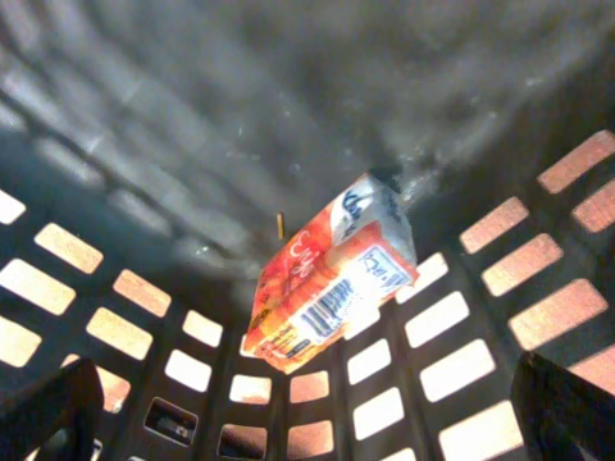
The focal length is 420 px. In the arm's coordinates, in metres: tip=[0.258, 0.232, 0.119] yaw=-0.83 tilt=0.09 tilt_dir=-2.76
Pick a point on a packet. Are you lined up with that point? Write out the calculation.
Packet: at (338, 270)
Going straight down, the gripper lands at: (316, 187)
Gap right in the image ≈ 0.009 m
Gap up in the image ≈ -0.010 m
Image right, in the arm's axes = (cos(yaw), sin(yaw)) = (cos(-0.83), sin(-0.83)) = (0.675, -0.738)
Image up, in the arm's axes = (-sin(yaw), cos(yaw)) = (0.738, 0.675)
Move = gap right * image right + gap up * image up = 0.009 * (0.675, -0.738) + (-0.010) * (0.738, 0.675) = (-0.001, -0.013) m
Goal = tip + move = (0.258, 0.232) + (-0.001, -0.013) = (0.257, 0.219) m
Length of the move = sqrt((-0.001)^2 + (-0.013)^2) = 0.013 m
Lined up (within 0.02 m)? 0.013 < 0.02, so yes
